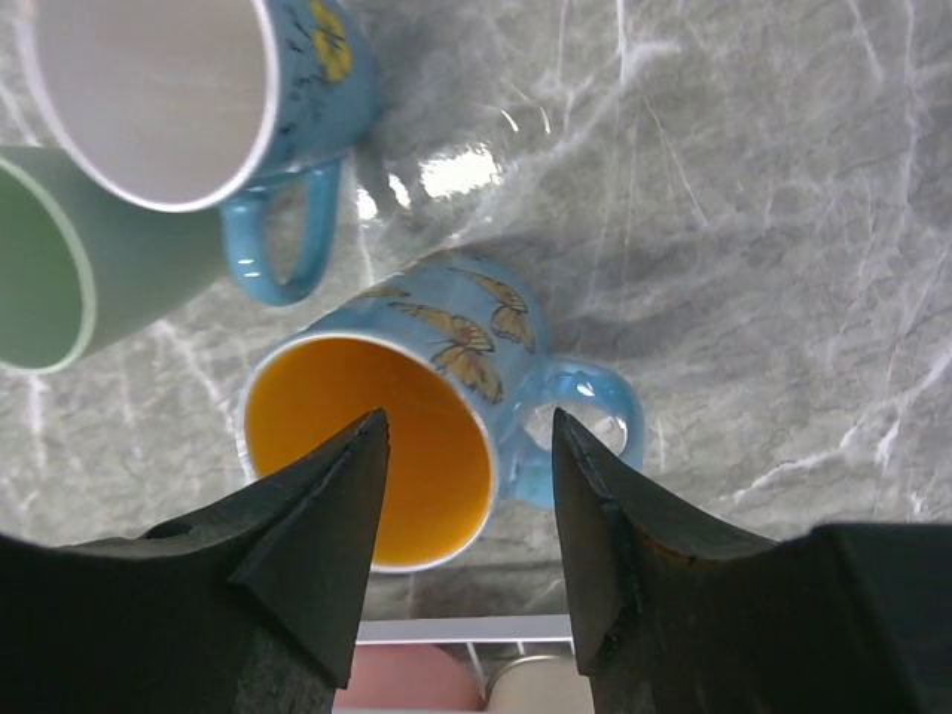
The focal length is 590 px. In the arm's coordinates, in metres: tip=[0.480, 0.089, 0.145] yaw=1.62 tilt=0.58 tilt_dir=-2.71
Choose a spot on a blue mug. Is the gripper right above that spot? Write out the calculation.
Blue mug: at (441, 345)
Going straight down, the gripper lands at: (491, 387)
Offset right in the image ≈ -0.014 m
Offset up in the image ≈ 0.013 m
Image right, in the arm's axes = (cos(yaw), sin(yaw)) = (cos(1.62), sin(1.62)) = (-0.049, 0.999)
Image up, in the arm's axes = (-sin(yaw), cos(yaw)) = (-0.999, -0.049)
Move = offset right * image right + offset up * image up = -0.014 * (-0.049, 0.999) + 0.013 * (-0.999, -0.049) = (-0.012, -0.015) m
Target = tip + move = (0.480, 0.089) + (-0.012, -0.015) = (0.468, 0.074) m
Distance to move = sqrt((-0.012)^2 + (-0.015)^2) = 0.019 m
Lined up (within 0.02 m)? 0.019 < 0.02, so yes
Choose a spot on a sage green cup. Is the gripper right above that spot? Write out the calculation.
Sage green cup: at (94, 267)
Going straight down, the gripper lands at: (491, 387)
Offset right in the image ≈ -0.132 m
Offset up in the image ≈ 0.033 m
Image right, in the arm's axes = (cos(yaw), sin(yaw)) = (cos(1.62), sin(1.62)) = (-0.049, 0.999)
Image up, in the arm's axes = (-sin(yaw), cos(yaw)) = (-0.999, -0.049)
Move = offset right * image right + offset up * image up = -0.132 * (-0.049, 0.999) + 0.033 * (-0.999, -0.049) = (-0.026, -0.133) m
Target = tip + move = (0.480, 0.089) + (-0.026, -0.133) = (0.454, -0.044) m
Distance to move = sqrt((-0.026)^2 + (-0.133)^2) = 0.136 m
Lined up (within 0.02 m)? 0.136 >= 0.02, so no
